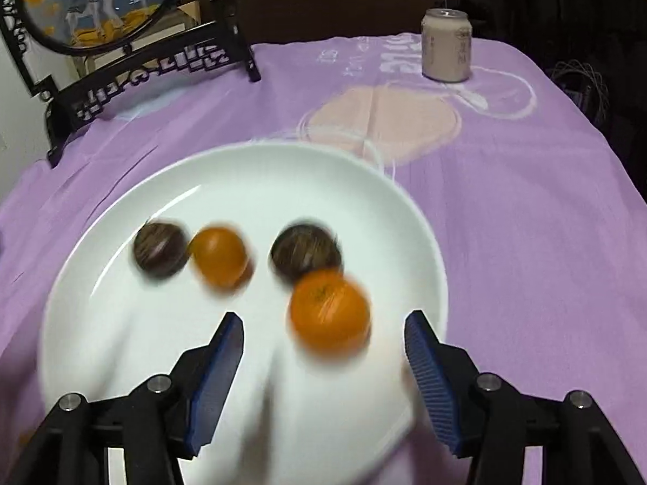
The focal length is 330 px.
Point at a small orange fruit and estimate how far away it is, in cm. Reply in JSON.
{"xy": [329, 311], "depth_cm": 14.5}
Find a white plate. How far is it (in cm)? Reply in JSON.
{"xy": [302, 428], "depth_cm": 13.8}
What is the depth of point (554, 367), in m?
0.136
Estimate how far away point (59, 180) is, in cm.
36.6
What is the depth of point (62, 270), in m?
0.188
